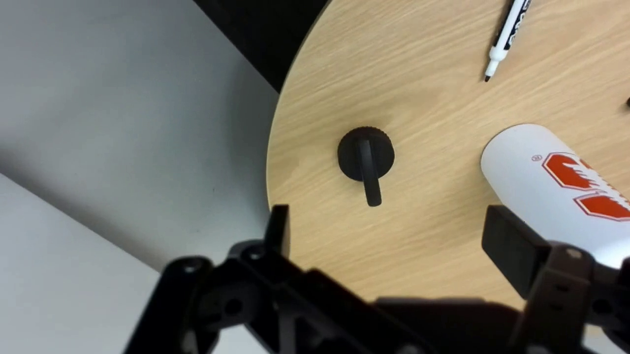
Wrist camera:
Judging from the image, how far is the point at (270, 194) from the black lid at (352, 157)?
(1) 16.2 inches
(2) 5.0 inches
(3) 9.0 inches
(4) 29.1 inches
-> (2) 5.0 inches
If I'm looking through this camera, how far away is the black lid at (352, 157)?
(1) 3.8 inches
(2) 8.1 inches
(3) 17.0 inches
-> (3) 17.0 inches
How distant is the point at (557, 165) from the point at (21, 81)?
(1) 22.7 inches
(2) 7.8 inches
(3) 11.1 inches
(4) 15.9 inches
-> (1) 22.7 inches
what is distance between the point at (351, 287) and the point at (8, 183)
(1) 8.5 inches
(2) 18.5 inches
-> (2) 18.5 inches
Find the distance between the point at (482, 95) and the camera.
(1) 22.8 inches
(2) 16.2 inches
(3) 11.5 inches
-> (2) 16.2 inches
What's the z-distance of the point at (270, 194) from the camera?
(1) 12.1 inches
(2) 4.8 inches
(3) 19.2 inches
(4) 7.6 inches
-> (3) 19.2 inches
